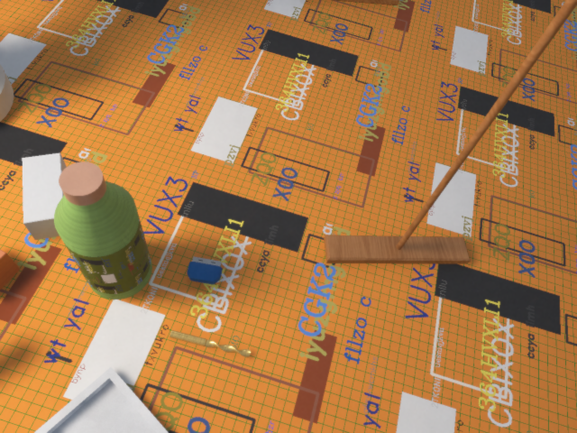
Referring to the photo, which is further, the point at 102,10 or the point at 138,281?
the point at 102,10

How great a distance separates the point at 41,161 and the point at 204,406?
0.971 ft

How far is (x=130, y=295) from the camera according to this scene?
46.2 centimetres

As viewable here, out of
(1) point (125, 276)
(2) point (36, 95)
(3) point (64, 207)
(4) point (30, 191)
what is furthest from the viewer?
(2) point (36, 95)

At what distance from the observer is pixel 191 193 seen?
0.534 m

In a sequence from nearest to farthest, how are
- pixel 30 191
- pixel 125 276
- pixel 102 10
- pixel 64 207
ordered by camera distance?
pixel 64 207 < pixel 125 276 < pixel 30 191 < pixel 102 10

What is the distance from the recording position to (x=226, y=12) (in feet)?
2.303

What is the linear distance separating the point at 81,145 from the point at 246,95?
0.696ft

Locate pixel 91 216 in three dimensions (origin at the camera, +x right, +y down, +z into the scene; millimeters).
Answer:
(-147, 0, 355)

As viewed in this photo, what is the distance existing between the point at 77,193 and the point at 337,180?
313 millimetres

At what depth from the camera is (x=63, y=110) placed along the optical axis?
57.1 cm

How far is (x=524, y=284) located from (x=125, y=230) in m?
0.423

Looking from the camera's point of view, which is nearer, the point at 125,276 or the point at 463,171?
the point at 125,276

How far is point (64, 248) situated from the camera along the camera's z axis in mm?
481

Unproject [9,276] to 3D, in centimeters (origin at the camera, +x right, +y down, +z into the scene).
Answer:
(-26.6, 5.7, 45.4)

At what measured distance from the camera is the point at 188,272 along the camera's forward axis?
0.475 metres

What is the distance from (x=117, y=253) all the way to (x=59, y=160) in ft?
0.553

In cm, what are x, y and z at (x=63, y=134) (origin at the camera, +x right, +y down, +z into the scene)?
(-26.2, -9.5, 55.3)

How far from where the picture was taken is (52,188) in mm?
475

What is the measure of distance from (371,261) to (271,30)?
38.6 cm

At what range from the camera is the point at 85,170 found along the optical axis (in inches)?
13.63

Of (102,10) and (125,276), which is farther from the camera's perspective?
(102,10)

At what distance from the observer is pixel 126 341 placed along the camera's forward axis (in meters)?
0.442
